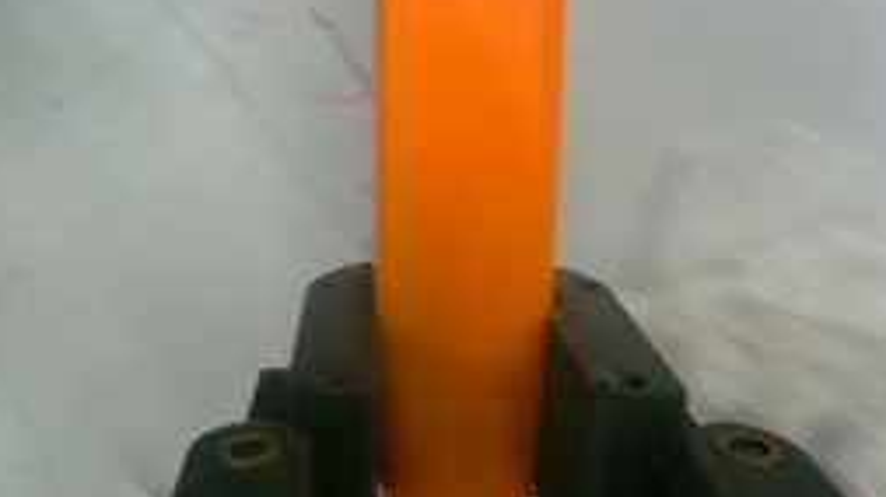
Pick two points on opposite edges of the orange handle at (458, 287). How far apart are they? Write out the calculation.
True size ≈ 2.1 cm
Edges: (376, 287), (551, 287)
Apparent size = 551 - 376 = 175 px
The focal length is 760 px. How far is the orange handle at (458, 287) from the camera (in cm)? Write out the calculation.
Depth = focal length · true size / apparent size = 760 · 2.1 / 175 = 9.1 cm
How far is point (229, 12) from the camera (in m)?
0.21
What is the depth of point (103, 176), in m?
0.20
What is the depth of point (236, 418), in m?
0.17
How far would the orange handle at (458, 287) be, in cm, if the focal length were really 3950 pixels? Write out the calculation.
Depth = focal length · true size / apparent size = 3950 · 2.1 / 175 = 47.4 cm
